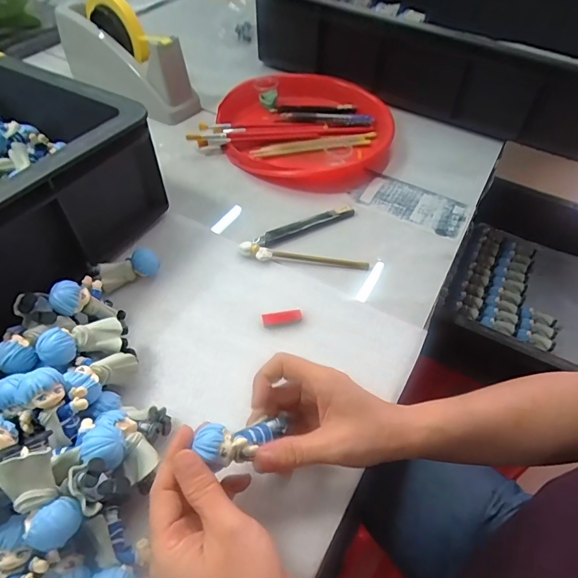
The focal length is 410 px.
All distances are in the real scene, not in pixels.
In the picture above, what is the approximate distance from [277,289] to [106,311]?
15.5 centimetres

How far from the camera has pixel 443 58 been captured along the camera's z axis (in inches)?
25.48

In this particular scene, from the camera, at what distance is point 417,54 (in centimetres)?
67.7

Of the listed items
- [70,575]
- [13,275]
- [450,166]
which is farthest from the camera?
[450,166]

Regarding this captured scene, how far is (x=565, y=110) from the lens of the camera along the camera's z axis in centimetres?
57.6

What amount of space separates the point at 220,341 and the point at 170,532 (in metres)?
0.174

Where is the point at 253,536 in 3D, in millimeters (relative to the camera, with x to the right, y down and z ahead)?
(-20, 137, 223)

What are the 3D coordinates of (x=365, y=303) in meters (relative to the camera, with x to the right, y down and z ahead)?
(0.078, 0.015, 0.411)

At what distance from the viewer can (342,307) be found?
41.1cm

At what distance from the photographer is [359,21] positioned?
626mm

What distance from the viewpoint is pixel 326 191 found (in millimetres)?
534

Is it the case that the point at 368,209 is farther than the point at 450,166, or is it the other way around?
the point at 450,166

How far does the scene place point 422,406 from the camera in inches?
12.04

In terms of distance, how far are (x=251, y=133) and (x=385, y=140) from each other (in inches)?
7.71

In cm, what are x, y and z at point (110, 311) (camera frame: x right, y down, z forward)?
(-15.6, 2.0, 37.0)

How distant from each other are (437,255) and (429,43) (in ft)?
1.209

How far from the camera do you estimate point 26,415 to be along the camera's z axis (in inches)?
11.19

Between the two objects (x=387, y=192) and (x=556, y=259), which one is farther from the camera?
(x=556, y=259)

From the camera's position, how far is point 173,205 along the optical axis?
1.633 ft

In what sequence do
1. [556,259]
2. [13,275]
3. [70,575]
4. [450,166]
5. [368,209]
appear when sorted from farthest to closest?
[556,259] → [450,166] → [368,209] → [13,275] → [70,575]

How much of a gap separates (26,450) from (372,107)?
590 millimetres

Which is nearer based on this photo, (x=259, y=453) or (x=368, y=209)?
(x=259, y=453)

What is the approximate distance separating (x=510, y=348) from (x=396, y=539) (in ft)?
0.990
